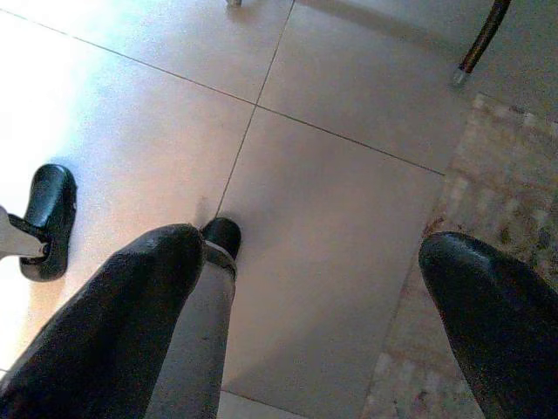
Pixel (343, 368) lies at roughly 62.2 centimeters from the camera.
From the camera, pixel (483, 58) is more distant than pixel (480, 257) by 50.7 centimeters.
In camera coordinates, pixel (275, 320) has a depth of 60.5 centimeters.
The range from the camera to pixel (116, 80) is 57.1 centimeters.
